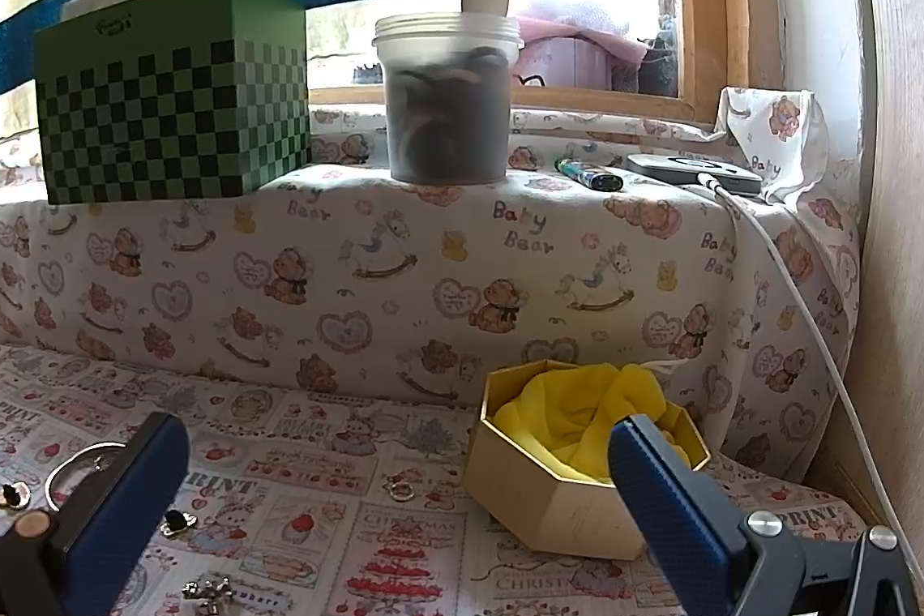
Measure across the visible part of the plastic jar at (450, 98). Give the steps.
Real size ≈ 7.6 cm
Endpoints: (386, 100), (510, 97)
Size in pixels = √((510 - 386)² + (100 - 97)²) = 124 px
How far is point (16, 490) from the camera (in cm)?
19.7
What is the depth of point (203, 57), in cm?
24.8
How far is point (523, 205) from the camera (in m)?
0.271
